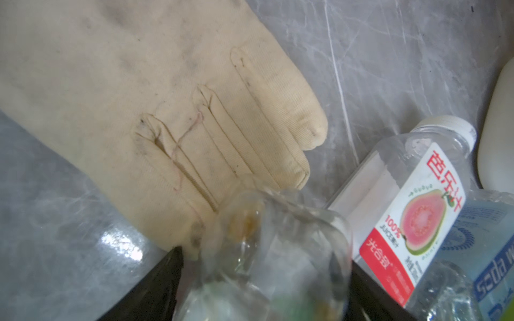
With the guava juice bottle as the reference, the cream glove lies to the left in the picture.
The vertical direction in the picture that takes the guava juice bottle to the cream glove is up.
